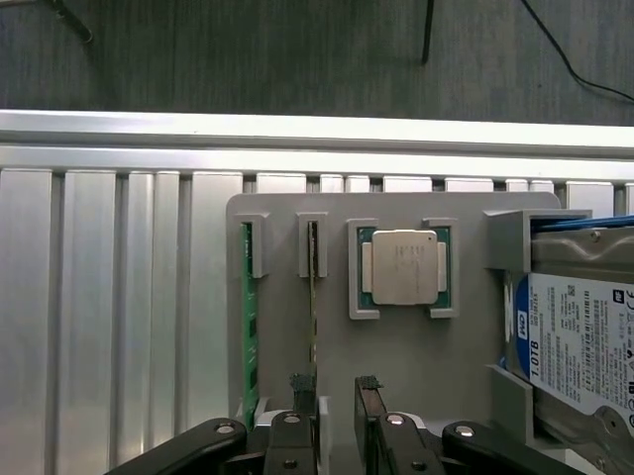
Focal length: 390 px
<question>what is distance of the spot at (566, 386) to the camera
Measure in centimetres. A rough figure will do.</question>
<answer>~18 centimetres</answer>
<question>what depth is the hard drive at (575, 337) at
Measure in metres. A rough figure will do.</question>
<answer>~0.17 metres</answer>
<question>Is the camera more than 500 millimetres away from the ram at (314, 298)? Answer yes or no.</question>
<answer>No</answer>
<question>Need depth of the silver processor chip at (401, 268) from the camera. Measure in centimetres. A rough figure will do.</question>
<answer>~23 centimetres</answer>
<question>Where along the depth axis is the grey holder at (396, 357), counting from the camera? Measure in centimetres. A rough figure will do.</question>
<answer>~24 centimetres</answer>
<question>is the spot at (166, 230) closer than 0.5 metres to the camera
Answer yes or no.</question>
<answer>Yes</answer>
